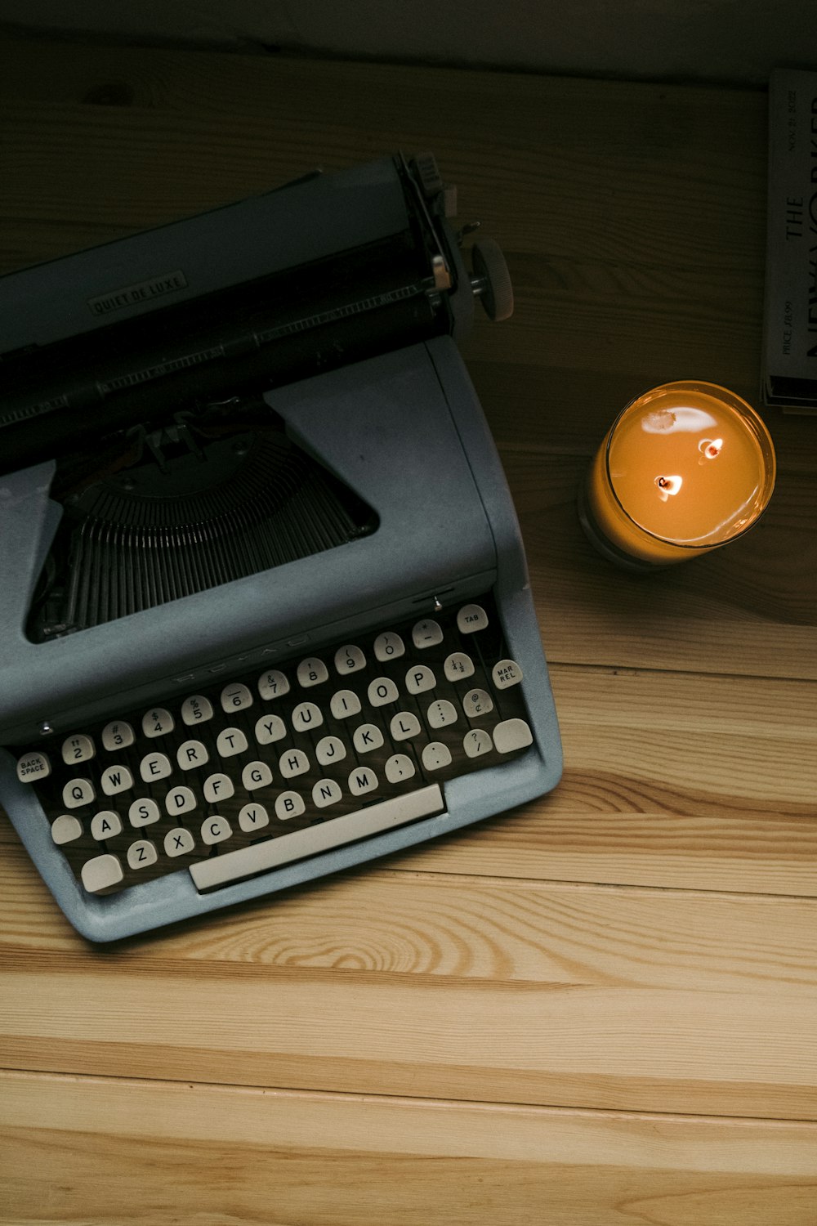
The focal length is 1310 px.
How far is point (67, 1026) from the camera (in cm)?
63.5
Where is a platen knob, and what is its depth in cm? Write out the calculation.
Pixel: (491, 279)
Edge pixels: (481, 238), (501, 319)
Apparent size = √((501 − 481)² + (319 − 238)²) = 83 px
Physical size ≈ 3.6 cm
Distance from the camera = focal length × physical size / apparent size = 1310 × 3.6 / 83 = 56.8 cm
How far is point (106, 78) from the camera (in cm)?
65.9
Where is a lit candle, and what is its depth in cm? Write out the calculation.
Pixel: (677, 476)
Edge pixels: (594, 542), (753, 412)
Apparent size = √((753 − 594)² + (542 − 412)²) = 205 px
Physical size ≈ 9.7 cm
Distance from the camera = focal length × physical size / apparent size = 1310 × 9.7 / 205 = 62.0 cm
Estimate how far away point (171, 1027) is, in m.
0.636
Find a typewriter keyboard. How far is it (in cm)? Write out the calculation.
Pixel: (286, 754)
Edge pixels: (51, 828), (520, 677)
Apparent size = √((520 − 51)² + (828 − 677)²) = 493 px
Physical size ≈ 23.8 cm
Distance from the camera = focal length × physical size / apparent size = 1310 × 23.8 / 493 = 63.2 cm
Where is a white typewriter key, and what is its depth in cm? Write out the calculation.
Pixel: (318, 838)
Edge pixels: (193, 879), (442, 796)
Apparent size = √((442 − 193)² + (879 − 796)²) = 262 px
Physical size ≈ 12.6 cm
Distance from the camera = focal length × physical size / apparent size = 1310 × 12.6 / 262 = 63.0 cm
